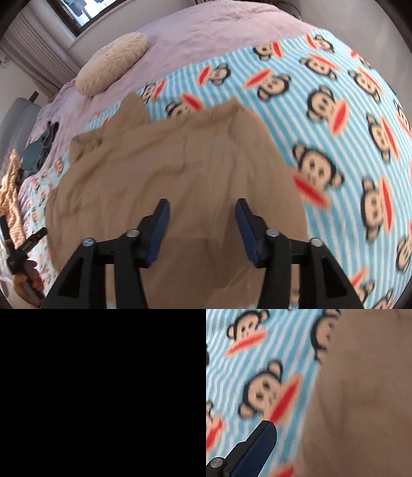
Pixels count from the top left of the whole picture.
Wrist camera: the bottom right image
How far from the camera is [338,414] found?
0.543 feet

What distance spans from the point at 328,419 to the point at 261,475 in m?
0.106

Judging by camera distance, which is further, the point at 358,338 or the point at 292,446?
the point at 292,446

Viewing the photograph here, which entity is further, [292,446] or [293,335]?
[293,335]

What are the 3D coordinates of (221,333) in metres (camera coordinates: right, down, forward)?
(-0.148, -0.089, 0.277)

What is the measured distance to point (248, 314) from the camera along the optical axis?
270 mm

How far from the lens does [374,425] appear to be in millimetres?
154

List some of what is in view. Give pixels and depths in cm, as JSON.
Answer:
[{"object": "blue striped monkey blanket", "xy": [208, 348], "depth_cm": 27.7}]

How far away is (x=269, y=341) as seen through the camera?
24.6 cm

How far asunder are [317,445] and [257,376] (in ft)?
0.392

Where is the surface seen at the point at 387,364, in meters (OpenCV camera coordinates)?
(0.069, -0.024, 0.155)

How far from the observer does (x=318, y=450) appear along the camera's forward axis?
16.4cm

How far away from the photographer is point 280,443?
0.203m

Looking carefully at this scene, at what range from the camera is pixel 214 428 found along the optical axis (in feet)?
0.747

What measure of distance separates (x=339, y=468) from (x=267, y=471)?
0.285 feet

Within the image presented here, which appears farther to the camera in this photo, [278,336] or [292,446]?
[278,336]

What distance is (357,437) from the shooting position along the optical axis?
0.157 m

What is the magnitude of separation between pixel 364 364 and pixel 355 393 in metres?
0.028
